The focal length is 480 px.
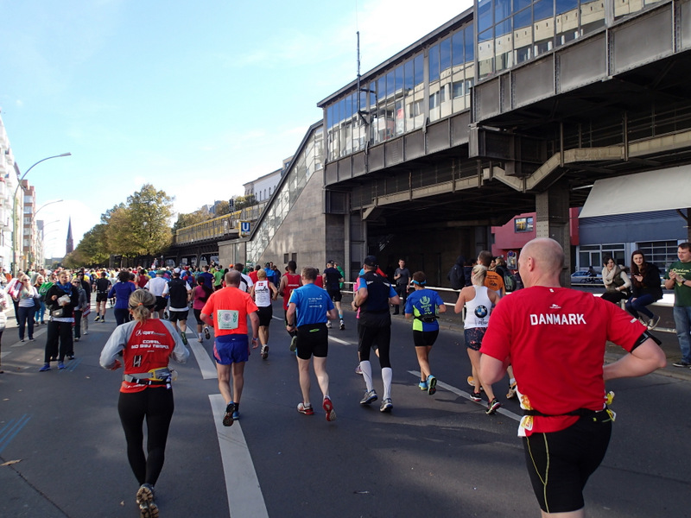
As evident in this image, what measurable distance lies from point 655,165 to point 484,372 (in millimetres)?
17343

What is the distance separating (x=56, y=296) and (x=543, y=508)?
8829 millimetres

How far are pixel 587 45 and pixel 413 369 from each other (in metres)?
11.0

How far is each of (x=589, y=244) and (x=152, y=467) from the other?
4687 centimetres

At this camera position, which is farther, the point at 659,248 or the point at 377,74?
the point at 659,248

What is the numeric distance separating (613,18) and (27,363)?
16190 mm

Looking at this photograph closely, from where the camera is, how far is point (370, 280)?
20.7 feet

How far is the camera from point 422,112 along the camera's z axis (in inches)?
856

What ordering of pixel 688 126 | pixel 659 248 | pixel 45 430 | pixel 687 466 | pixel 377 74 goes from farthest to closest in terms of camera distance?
pixel 659 248, pixel 377 74, pixel 688 126, pixel 45 430, pixel 687 466

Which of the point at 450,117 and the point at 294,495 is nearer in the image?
the point at 294,495

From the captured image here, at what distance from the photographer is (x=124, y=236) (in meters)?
54.7

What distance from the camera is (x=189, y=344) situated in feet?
36.4

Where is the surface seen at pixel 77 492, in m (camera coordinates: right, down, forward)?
(-2.13, 1.85, 3.78)

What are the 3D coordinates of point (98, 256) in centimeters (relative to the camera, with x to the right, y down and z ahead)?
(-4007, -35, 7725)

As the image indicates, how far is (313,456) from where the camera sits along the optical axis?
4.43 m

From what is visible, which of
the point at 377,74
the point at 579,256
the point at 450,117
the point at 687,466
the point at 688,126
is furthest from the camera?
the point at 579,256

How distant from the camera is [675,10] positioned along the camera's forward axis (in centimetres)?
1135

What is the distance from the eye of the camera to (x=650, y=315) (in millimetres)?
10148

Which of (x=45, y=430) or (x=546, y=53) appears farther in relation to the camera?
(x=546, y=53)

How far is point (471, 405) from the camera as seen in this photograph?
6129 millimetres

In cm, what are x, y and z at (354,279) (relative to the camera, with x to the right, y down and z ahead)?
(57, 127, 2973)

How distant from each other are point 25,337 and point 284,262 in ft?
70.0

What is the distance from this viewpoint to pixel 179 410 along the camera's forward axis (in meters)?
5.88
